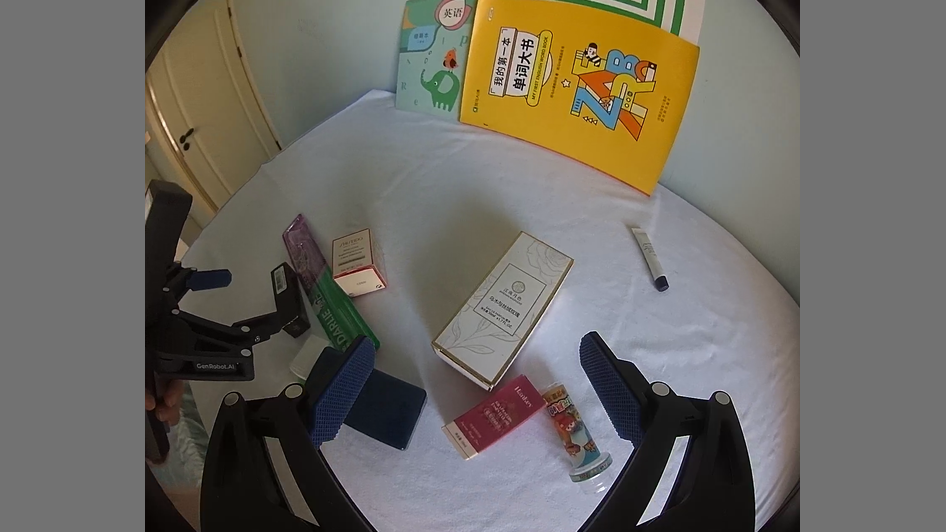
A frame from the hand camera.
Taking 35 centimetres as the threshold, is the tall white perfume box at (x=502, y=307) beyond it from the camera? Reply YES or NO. NO
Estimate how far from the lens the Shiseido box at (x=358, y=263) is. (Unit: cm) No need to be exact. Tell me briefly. About 20 centimetres from the camera.
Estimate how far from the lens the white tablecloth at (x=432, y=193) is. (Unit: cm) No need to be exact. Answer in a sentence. The camera is 29 centimetres from the white tablecloth at (x=432, y=193).
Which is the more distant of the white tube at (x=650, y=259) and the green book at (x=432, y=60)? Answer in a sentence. The farther one is the green book.
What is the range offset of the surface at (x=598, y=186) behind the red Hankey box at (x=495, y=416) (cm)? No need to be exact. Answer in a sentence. It's 15 centimetres deeper.
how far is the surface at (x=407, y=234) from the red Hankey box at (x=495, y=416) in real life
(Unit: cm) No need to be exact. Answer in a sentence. That's roughly 19 centimetres.
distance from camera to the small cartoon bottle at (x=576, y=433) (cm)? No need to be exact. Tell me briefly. Depth: 13 centimetres.
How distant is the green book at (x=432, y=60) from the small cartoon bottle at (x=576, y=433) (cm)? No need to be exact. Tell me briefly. 54 centimetres or so.
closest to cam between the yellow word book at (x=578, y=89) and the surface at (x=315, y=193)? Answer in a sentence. That would be the yellow word book at (x=578, y=89).
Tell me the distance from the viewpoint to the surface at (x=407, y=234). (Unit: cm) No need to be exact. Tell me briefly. 26 centimetres or so.
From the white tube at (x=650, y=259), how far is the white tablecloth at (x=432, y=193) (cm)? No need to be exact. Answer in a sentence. The distance is about 25 centimetres.
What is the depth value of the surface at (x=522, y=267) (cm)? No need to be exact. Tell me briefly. Close to 17 centimetres.
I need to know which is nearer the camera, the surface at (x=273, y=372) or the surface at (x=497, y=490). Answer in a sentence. The surface at (x=497, y=490) is closer.
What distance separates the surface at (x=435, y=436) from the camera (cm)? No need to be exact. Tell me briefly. Roughly 16 centimetres from the viewpoint.
